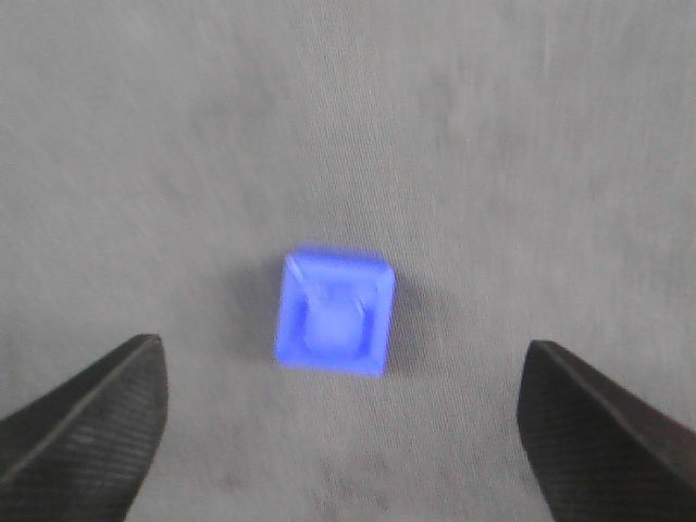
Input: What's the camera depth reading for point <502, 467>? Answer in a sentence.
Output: The estimated depth of point <502, 467> from the camera is 302 millimeters.
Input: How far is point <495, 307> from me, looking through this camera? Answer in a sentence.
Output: The camera sees point <495, 307> at a depth of 297 millimeters.
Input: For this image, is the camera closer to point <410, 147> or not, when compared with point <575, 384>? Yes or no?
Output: no
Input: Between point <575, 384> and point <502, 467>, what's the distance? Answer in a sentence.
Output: The distance of point <575, 384> from point <502, 467> is about 232 millimeters.
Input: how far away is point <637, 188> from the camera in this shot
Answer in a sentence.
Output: Point <637, 188> appears at a camera distance of 293 millimeters.
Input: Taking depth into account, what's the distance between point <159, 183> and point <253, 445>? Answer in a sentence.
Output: The Euclidean distance from point <159, 183> to point <253, 445> measures 154 millimeters.
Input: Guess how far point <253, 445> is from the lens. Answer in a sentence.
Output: From where the picture was taken, point <253, 445> is about 302 millimeters away.
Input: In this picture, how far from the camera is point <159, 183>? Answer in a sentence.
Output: Measured from the camera, point <159, 183> is 294 millimeters away.
